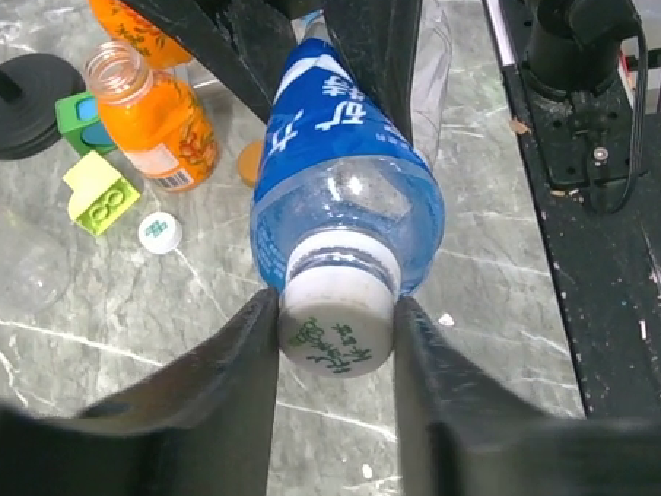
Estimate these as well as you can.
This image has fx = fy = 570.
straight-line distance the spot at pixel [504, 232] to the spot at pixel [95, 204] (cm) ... 30.1
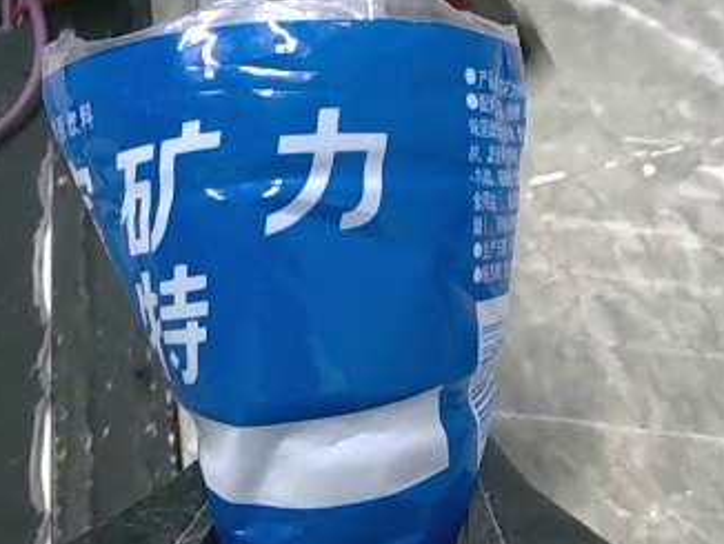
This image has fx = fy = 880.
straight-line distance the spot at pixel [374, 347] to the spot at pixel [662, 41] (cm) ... 44.6
